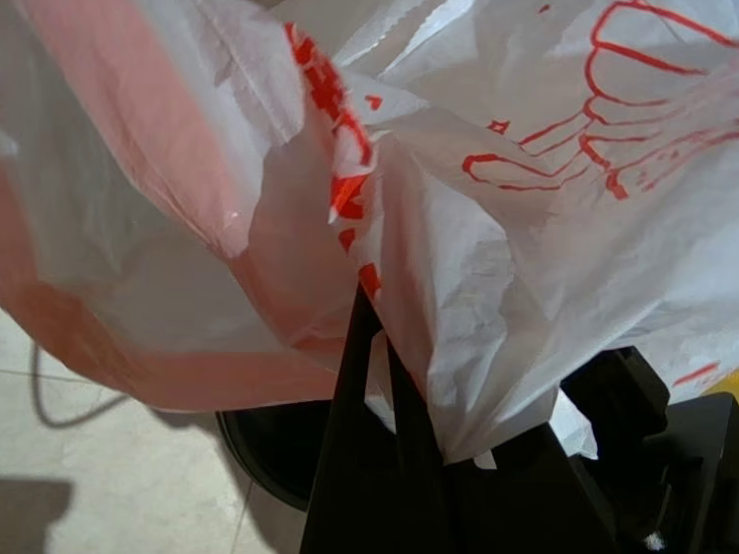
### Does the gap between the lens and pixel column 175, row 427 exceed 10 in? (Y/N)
Y

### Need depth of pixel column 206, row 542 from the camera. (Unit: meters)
around 0.735 m

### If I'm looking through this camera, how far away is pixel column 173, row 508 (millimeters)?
around 710 mm

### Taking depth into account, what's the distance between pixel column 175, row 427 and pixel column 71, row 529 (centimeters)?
around 15.0 cm

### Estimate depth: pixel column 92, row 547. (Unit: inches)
around 26.5 in

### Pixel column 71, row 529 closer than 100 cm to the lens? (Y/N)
Y

